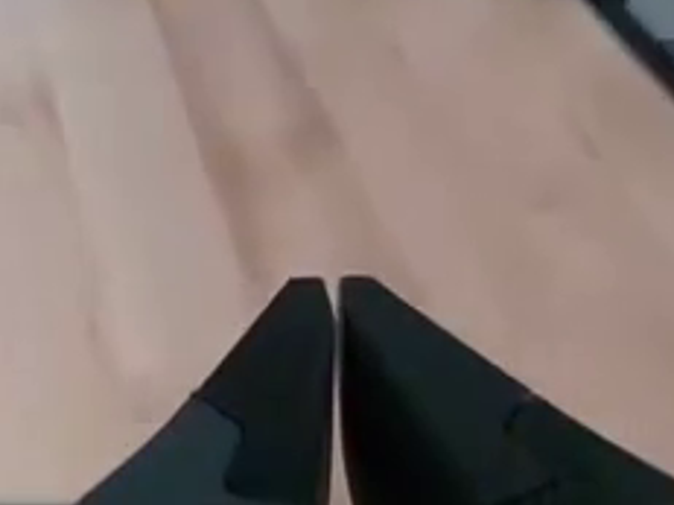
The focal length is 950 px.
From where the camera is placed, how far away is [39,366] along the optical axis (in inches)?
9.61

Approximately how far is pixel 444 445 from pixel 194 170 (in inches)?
9.61

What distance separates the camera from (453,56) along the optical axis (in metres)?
0.377

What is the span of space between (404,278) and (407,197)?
0.117 feet

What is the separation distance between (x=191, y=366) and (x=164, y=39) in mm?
145

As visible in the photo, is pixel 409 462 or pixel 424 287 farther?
pixel 424 287

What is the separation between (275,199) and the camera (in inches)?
11.90

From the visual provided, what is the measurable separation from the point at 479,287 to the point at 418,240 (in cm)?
2.4

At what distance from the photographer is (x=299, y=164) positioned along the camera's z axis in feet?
1.037

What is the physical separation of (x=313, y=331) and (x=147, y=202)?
210 millimetres

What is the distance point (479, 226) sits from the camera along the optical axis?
12.42 inches

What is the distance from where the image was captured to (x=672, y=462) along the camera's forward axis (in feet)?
0.884

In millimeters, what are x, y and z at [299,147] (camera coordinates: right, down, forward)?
(-14, -36, 322)

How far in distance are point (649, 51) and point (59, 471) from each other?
0.987 ft

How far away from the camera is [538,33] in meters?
0.400

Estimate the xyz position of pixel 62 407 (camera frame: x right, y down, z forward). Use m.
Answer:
(-0.070, 0.039, 0.238)

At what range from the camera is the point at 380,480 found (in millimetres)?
84

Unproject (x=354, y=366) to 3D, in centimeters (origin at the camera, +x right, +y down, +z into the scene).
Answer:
(0.1, 1.0, 8.7)

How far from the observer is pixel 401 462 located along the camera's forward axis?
0.077 m

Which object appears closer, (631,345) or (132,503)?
(132,503)

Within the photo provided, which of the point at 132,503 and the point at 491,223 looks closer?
the point at 132,503

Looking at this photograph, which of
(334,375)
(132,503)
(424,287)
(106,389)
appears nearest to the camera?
(132,503)

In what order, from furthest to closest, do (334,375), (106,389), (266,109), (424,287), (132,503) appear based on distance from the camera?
(266,109), (424,287), (106,389), (334,375), (132,503)
